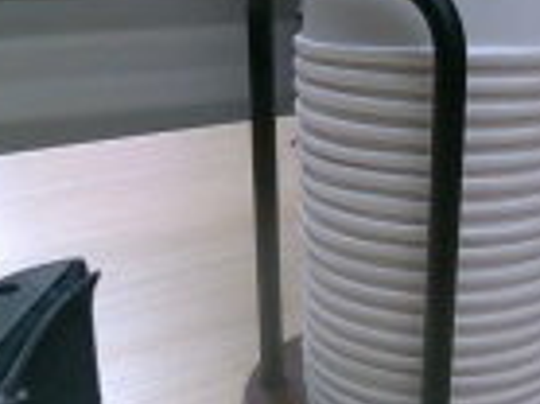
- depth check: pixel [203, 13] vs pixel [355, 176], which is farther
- The farther one is pixel [203, 13].
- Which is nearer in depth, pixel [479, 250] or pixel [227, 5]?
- Pixel [479, 250] is in front.
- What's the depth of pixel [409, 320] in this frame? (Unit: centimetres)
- Around 19.2cm.
